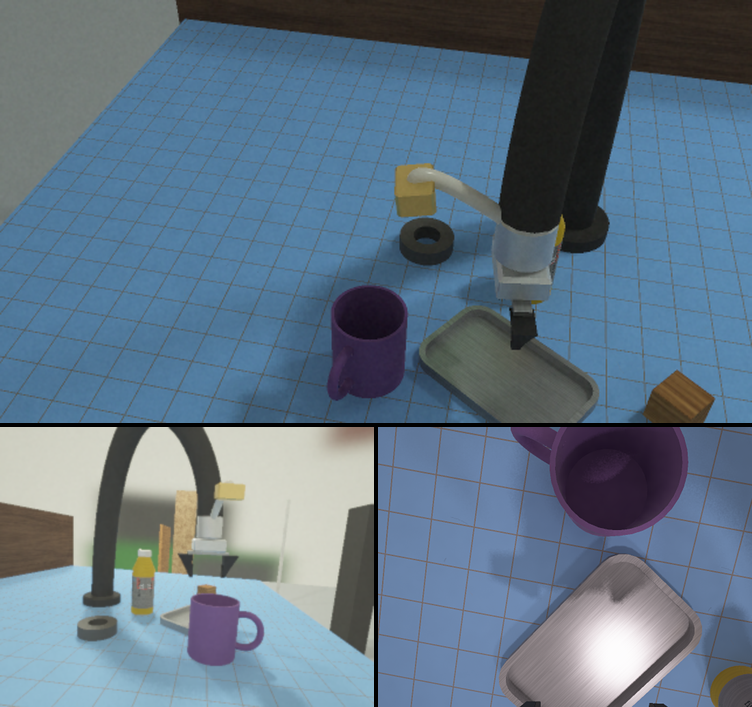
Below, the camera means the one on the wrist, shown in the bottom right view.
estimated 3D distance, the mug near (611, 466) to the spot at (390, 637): 25.0cm
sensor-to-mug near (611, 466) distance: 21.9cm
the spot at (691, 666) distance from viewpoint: 23.6cm
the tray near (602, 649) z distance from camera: 23.7cm
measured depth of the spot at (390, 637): 25.4cm
